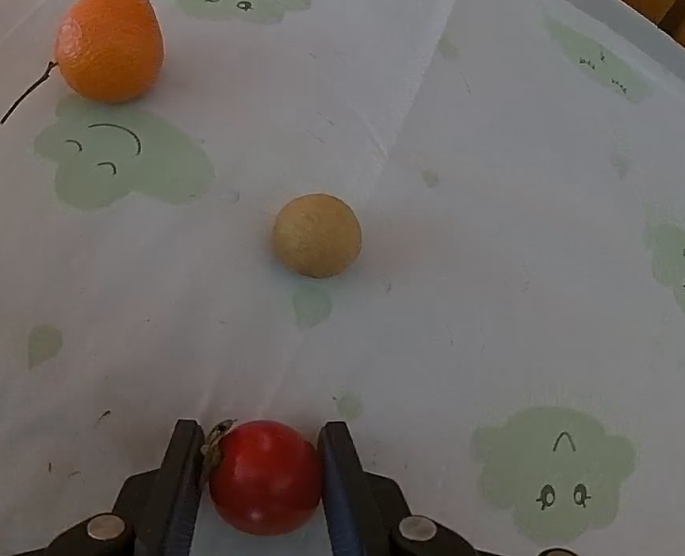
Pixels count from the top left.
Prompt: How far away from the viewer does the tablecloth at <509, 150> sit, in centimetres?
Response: It's 18.2 cm away.

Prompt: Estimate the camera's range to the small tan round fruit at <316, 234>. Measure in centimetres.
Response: It's about 13.1 cm away.

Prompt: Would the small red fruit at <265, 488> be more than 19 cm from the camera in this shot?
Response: nope

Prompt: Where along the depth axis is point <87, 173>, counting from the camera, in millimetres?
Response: I'd estimate 142 mm.

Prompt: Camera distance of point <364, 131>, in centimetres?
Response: That's 17.0 cm.

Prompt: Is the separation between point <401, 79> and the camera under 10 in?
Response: yep

